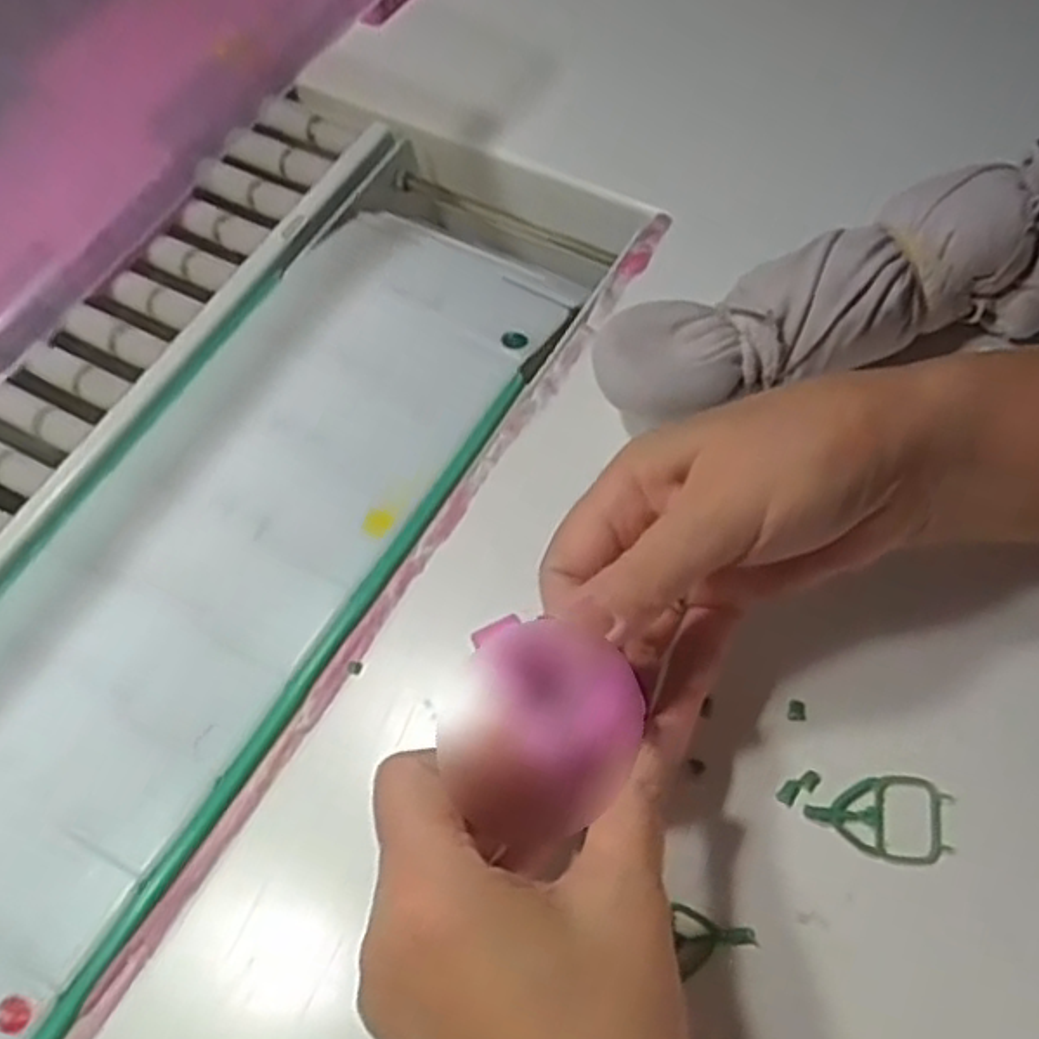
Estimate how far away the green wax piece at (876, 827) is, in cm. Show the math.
Edges: (802, 810), (947, 809)
Real span: about 4.7 cm
Apparent span = sqrt((947 - 802)^2 + (810 - 809)^2) = 145 px
Focal length: about 1000 px
Depth = focal length * real span / apparent span = 1000 * 4.7 / 145 = 32.4 cm
